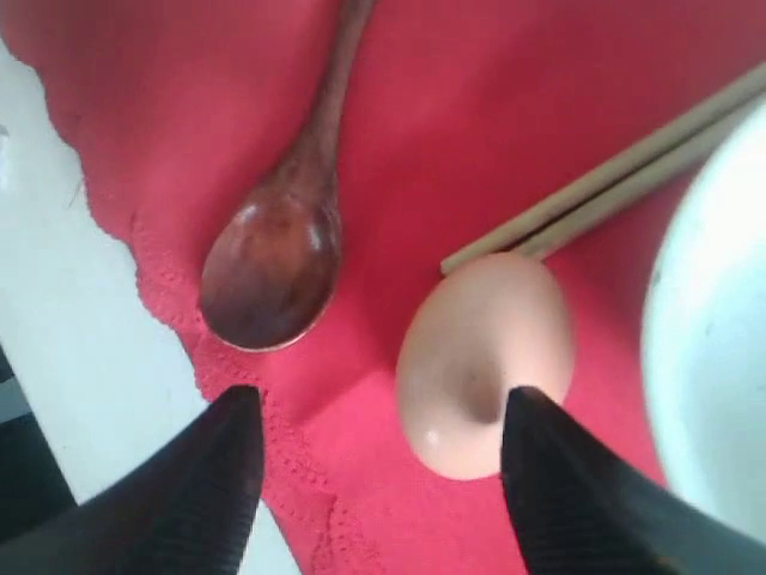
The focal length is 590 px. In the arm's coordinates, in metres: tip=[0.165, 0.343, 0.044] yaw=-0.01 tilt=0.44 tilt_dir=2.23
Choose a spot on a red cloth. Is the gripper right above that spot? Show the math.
Red cloth: pixel (485, 102)
Spot straight below the gripper: (413, 400)
Error right in the picture ≈ 0.012 m
Error up in the picture ≈ 0.081 m
Picture right, in the arm's axes = (cos(yaw), sin(yaw)) = (cos(-0.01), sin(-0.01)) = (1.000, -0.010)
Picture up, in the arm's axes = (-sin(yaw), cos(yaw)) = (0.010, 1.000)
Move = error right × picture right + error up × picture up = 0.012 × (1.000, -0.010) + 0.081 × (0.010, 1.000) = (0.013, 0.081) m
New position = tip + move = (0.165, 0.343) + (0.013, 0.081) = (0.178, 0.424) m
Length of the move = √(0.013² + 0.081²) = 0.082 m
Lined up (within 0.02 m)? 0.082 ≥ 0.02, so no
